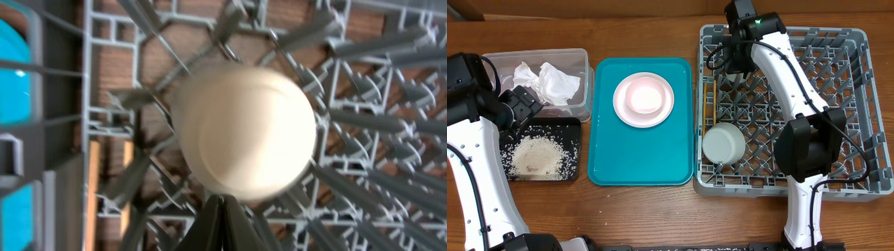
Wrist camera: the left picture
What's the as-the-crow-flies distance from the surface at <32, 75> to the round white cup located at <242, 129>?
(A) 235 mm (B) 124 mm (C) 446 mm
(B)
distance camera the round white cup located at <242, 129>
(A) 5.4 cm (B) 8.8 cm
(B)
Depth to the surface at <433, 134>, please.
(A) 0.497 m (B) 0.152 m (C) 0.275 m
(B)
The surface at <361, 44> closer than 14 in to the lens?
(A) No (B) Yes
(B)
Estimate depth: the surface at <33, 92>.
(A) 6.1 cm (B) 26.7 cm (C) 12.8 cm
(C)
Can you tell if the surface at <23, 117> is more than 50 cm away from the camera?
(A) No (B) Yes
(A)
